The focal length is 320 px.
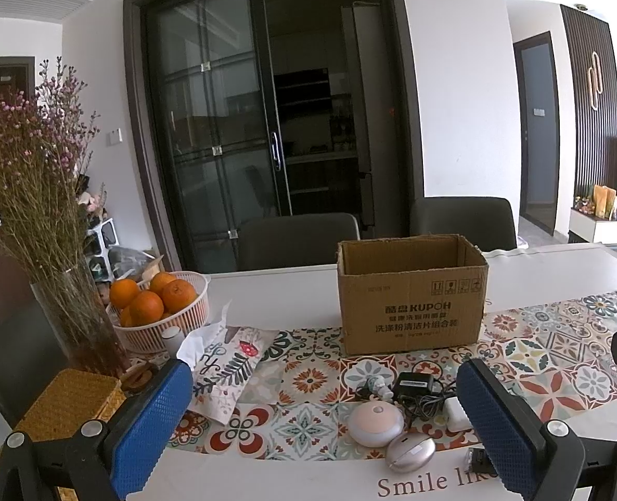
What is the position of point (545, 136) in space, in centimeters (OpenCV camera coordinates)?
(263.2, -134.4, 269.9)

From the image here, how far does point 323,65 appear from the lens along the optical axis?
8.998ft

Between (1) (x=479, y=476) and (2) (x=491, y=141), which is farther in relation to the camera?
(2) (x=491, y=141)

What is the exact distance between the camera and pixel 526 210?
327.6 cm

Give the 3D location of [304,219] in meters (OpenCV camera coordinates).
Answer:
(-0.012, -0.093, 0.942)

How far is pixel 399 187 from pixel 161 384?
6.146 feet

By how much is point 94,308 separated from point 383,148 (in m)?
1.669

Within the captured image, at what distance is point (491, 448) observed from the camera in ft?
0.229

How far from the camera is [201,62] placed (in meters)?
1.532

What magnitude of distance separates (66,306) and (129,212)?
159.3 cm

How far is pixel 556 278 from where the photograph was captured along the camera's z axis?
24.32 inches

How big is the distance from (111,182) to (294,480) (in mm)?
2003

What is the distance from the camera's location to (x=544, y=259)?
0.722 m

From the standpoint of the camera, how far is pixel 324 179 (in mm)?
3445

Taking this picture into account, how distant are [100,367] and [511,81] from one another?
6.663 feet

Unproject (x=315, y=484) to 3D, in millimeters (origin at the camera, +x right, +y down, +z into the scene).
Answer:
(5, 273, 303)

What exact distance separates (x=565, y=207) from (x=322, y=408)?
3.160 meters

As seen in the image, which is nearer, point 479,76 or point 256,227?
point 256,227

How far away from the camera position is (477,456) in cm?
27.3

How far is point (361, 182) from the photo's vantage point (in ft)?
6.191

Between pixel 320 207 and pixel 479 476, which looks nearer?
pixel 479 476

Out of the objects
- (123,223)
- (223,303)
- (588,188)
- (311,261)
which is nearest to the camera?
(223,303)

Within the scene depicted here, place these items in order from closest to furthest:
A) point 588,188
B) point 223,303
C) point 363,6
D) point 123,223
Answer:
point 223,303 → point 363,6 → point 123,223 → point 588,188
